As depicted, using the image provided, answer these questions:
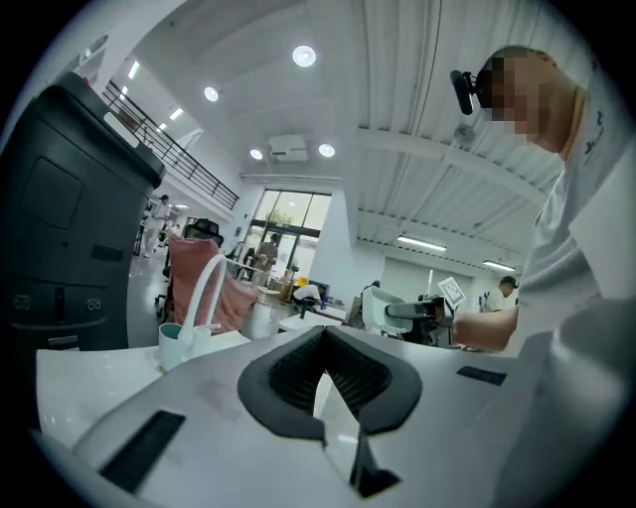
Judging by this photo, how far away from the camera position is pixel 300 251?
5.328 m

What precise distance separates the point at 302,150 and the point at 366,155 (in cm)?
401.0

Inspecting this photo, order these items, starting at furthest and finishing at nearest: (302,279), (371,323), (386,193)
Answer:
(302,279) > (386,193) > (371,323)

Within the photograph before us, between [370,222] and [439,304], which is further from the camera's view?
[370,222]

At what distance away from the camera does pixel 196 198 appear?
430.4 cm

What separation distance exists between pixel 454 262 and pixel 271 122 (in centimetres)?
777.4

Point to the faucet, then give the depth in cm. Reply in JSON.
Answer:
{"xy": [192, 310], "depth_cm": 20.4}

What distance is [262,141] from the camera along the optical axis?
4765 mm

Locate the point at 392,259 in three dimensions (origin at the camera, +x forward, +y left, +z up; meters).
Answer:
(4.698, -2.349, -0.193)

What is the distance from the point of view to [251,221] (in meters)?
6.029

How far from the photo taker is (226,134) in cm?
420.0

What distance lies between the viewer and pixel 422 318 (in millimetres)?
261

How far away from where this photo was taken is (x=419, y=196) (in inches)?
83.81

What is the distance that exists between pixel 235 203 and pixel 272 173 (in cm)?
229.5

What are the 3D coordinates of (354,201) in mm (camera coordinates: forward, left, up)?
(2579, -596, 932)

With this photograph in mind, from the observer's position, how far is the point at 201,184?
4.437 metres

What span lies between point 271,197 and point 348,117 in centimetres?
587.0

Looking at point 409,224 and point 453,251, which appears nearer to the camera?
point 409,224
